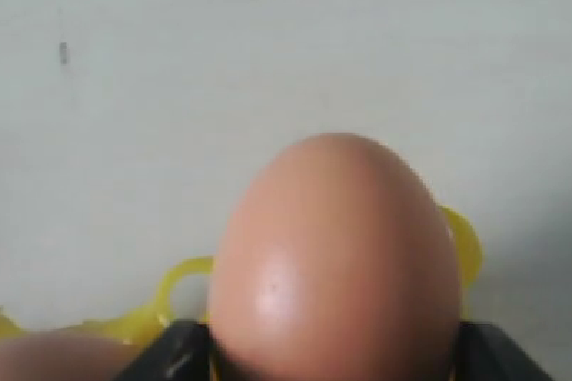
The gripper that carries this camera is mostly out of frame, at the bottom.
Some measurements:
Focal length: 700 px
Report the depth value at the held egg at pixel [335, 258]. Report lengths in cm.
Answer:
Approximately 10.2 cm.
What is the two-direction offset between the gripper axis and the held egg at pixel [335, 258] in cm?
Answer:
0.0 cm to the left, 2.6 cm up.
